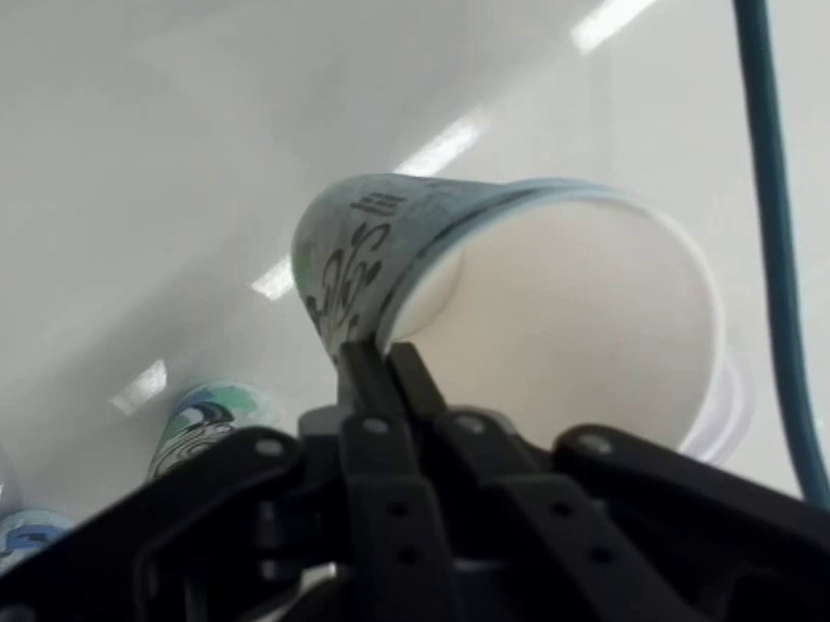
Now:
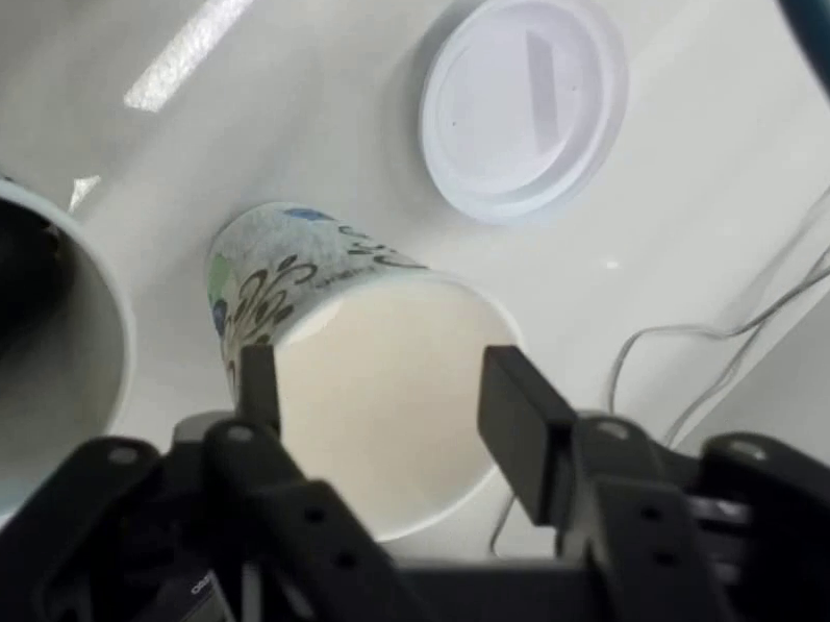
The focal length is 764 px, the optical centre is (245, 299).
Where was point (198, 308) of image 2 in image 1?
hidden
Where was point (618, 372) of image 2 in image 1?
hidden
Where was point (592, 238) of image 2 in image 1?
hidden
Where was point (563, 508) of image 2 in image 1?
on the gripper
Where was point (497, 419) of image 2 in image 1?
on the gripper
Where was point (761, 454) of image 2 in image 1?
on the gripper
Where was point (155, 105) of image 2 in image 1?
hidden
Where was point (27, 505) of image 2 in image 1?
on the gripper
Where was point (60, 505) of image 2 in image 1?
on the gripper
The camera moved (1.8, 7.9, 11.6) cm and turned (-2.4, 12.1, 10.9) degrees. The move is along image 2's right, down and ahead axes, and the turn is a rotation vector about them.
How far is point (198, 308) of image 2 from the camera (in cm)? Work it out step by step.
Match in image 1: hidden, so can't triangulate
Depth by eye ≈ 31.0 cm
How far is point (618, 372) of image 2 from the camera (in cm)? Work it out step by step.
Match in image 1: hidden, so can't triangulate
Depth by eye ≈ 38.3 cm
